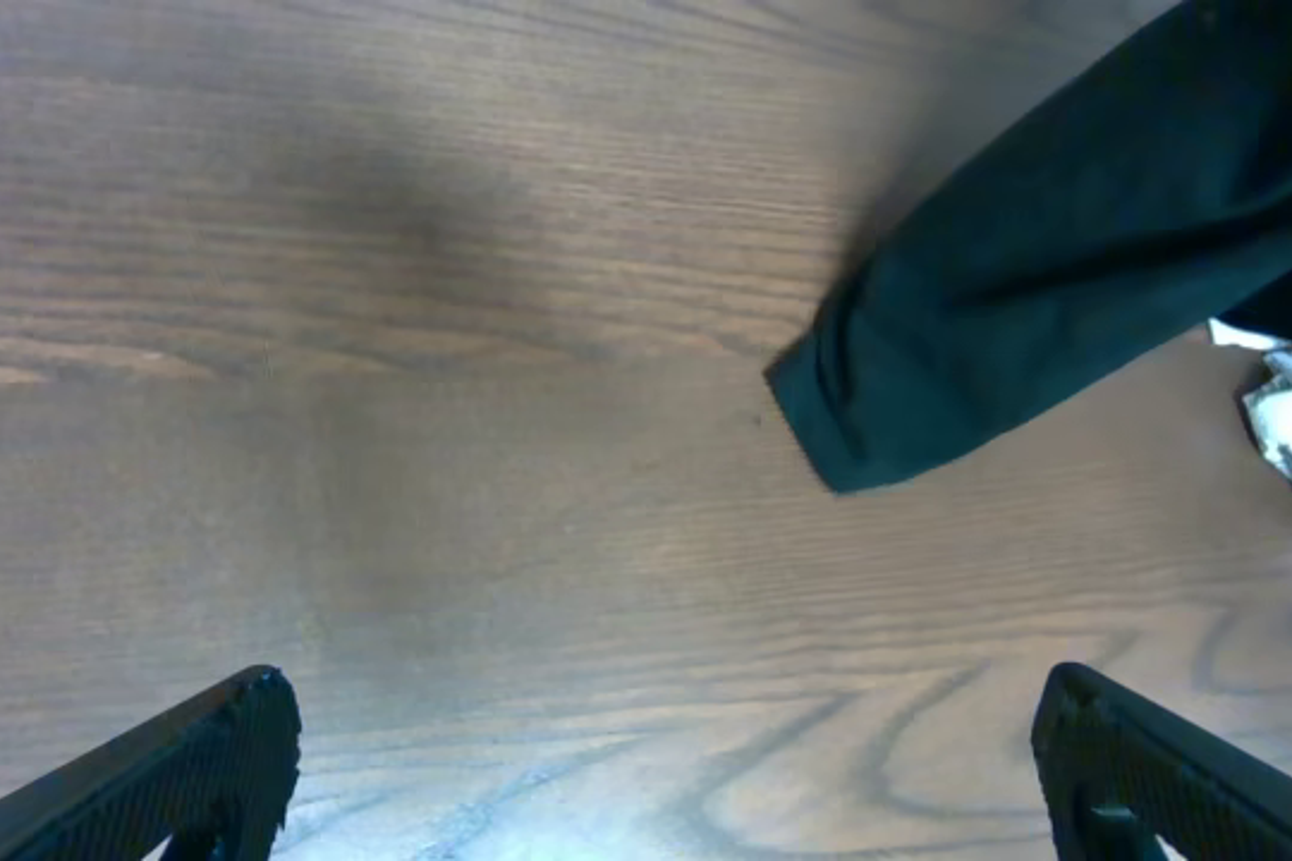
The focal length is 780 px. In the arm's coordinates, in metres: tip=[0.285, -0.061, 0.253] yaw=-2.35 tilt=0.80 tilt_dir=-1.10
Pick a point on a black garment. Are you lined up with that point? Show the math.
Black garment: pixel (1190, 194)
Where the gripper would land, going straight down: (457, 673)
Error right in the image ≈ 0.235 m
Error up in the image ≈ 0.173 m
Image right, in the arm's axes = (cos(yaw), sin(yaw)) = (cos(-2.35), sin(-2.35)) = (-0.703, -0.711)
Image up, in the arm's axes = (-sin(yaw), cos(yaw)) = (0.711, -0.703)
Move = error right × image right + error up × image up = 0.235 × (-0.703, -0.711) + 0.173 × (0.711, -0.703) = (-0.042, -0.289) m
Target = tip + move = (0.285, -0.061) + (-0.042, -0.289) = (0.243, -0.350) m
Length of the move = √((-0.042)² + (-0.289)²) = 0.292 m
Lined up (within 0.02 m)? 0.292 ≥ 0.02, so no
